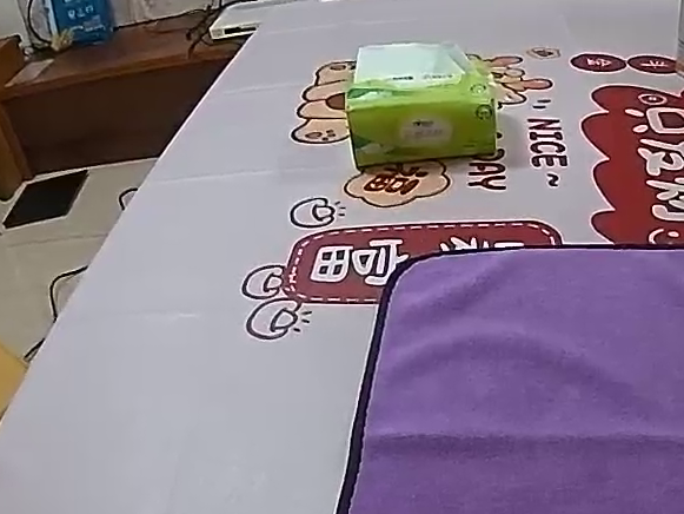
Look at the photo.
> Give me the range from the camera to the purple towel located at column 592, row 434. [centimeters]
Close to 42.4 centimeters.
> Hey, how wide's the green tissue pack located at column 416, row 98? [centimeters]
The green tissue pack located at column 416, row 98: about 13.5 centimeters.
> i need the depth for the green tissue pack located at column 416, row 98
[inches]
Close to 24.4 inches.
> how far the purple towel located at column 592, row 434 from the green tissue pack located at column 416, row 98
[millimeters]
Looks like 359 millimeters.
